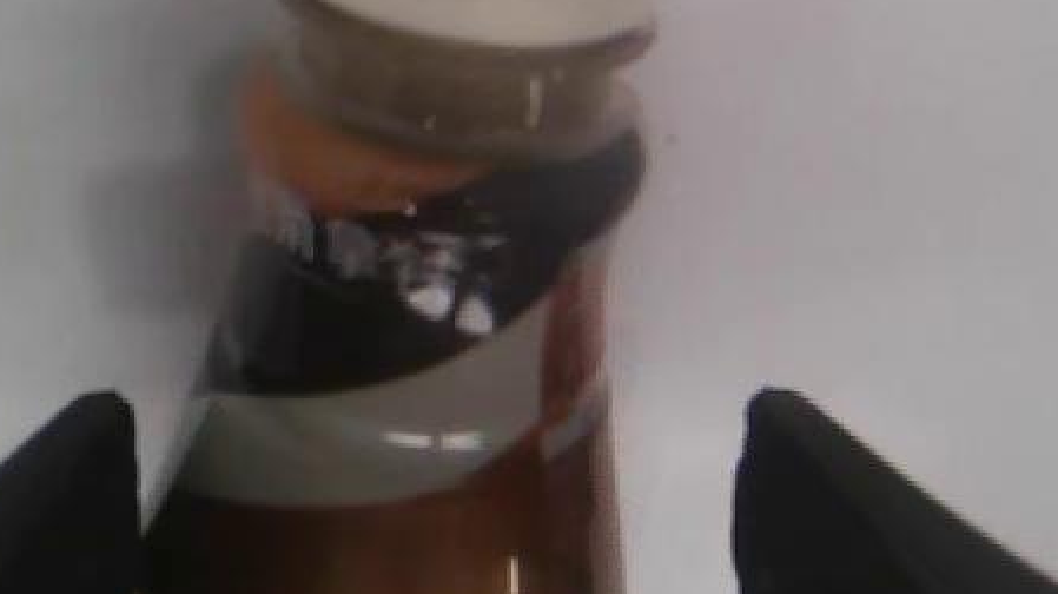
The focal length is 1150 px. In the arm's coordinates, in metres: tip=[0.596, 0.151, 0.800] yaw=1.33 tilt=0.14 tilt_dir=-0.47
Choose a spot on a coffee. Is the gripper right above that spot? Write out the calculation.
Coffee: at (418, 350)
Going straight down, the gripper lands at: (442, 475)
Error right in the image ~ -0.002 m
Error up in the image ~ 0.025 m
Image right, in the arm's axes = (cos(yaw), sin(yaw)) = (cos(1.33), sin(1.33)) = (0.238, 0.971)
Image up, in the arm's axes = (-sin(yaw), cos(yaw)) = (-0.971, 0.238)
Move = error right * image right + error up * image up = -0.002 * (0.238, 0.971) + 0.025 * (-0.971, 0.238) = (-0.025, 0.004) m
New position = tip + move = (0.596, 0.151) + (-0.025, 0.004) = (0.571, 0.155) m
Distance to move = sqrt((-0.025)**2 + 0.004**2) = 0.025 m
Lined up (within 0.02 m)? 0.025 >= 0.02, so no
